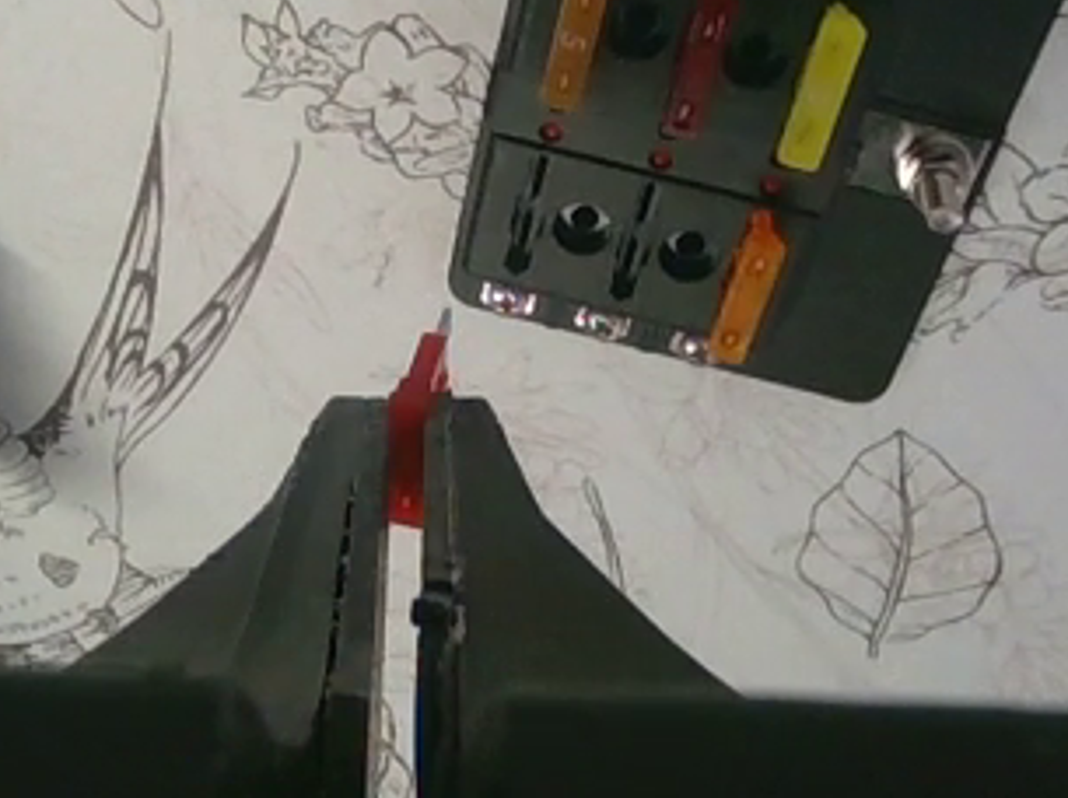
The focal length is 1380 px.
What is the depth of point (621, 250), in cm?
19.3
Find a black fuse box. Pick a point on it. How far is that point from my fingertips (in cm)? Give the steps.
Where the fingertips would meet: pixel (368, 426), depth ≈ 14.9 cm
Black fuse box: pixel (779, 15), depth ≈ 17.0 cm
Forward = object depth - fingertip depth = 17.0 - 14.9 = 2.1 cm
Right of the fingertips ≈ 5.0 cm
Down from the fingertips ≈ -4.8 cm
Total distance = √(forward² + right² + down²) = √(2.1² + 5.0² + (-4.8)²) = 7.2 cm
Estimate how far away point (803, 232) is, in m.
0.184
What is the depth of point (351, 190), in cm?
21.8
